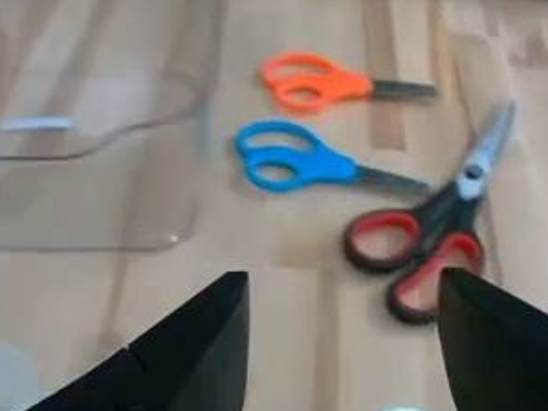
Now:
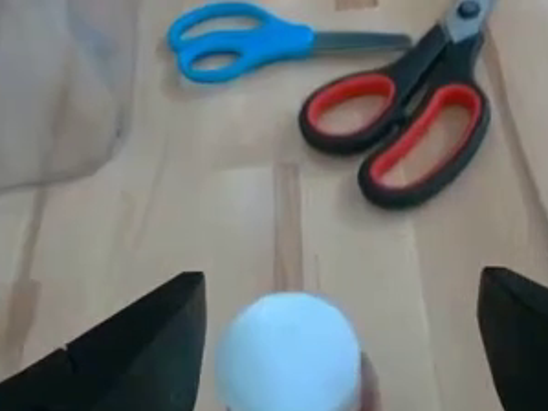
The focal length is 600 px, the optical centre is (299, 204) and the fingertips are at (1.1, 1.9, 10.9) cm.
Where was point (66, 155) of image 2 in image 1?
[148, 231]
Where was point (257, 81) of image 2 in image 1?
[307, 196]
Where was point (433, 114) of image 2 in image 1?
[444, 255]
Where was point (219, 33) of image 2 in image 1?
[279, 148]
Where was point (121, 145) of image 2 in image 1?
[193, 229]
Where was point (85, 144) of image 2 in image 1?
[171, 227]
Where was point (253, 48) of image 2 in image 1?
[307, 168]
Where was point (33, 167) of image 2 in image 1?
[117, 236]
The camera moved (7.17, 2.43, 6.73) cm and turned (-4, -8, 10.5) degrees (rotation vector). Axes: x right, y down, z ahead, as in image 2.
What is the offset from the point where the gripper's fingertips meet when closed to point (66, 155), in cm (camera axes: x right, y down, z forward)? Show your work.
Same point in image 1: (148, 231)
Lens distortion: small
Without the rotation = (148, 231) rotated by (4, 8, -10.5) degrees = (238, 208)
Shift in x = 238 - 66 = 172 px
Pixels from centre = 238 - 299 = -61 px
Depth = (focal length * move right - pixels from centre * move ahead) / shift = (600 * 7.17 - (-61) * 6.73) / 172 = (4302 - (-410.53)) / 172 = 4712.53 / 172 = 27.4 cm
Right of the camera = (x - centre x) * depth / focal length = (66 - 299) * 27.4 / 600 = -10.6 cm
Down from the camera = (y - centre y) * depth / focal length = (155 - 204) * 27.4 / 600 = -2.2 cm
Offset = (right, down, depth) - fingertips = (-10.6, -2.2, 27.4) - (1.1, 1.9, 10.9) = (-11.7, -4.1, 16.5) cm
Would closing now pinch that exact spot? no
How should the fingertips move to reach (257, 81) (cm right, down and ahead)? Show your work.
Same point in image 1: (307, 196)
Lens distortion: small
Without the rotation = (307, 196) rotated by (4, 8, -10.5) degrees = (386, 145)
Shift in x = 386 - 257 = 129 px
Pixels from centre = 386 - 299 = 87 px
Depth = (focal length * move right - pixels from centre * move ahead) / shift = (600 * 7.17 - 87 * 6.73) / 129 = (4302 - 585.51) / 129 = 3716.49 / 129 = 28.8 cm
Right of the camera = (x - centre x) * depth / focal length = (257 - 299) * 28.8 / 600 = -2.0 cm
Down from the camera = (y - centre y) * depth / focal length = (81 - 204) * 28.8 / 600 = -5.9 cm
Offset = (right, down, depth) - fingertips = (-2.0, -5.9, 28.8) - (1.1, 1.9, 10.9) = (-3.1, -7.8, 17.9) cm
Would closing now pinch that exact spot? no
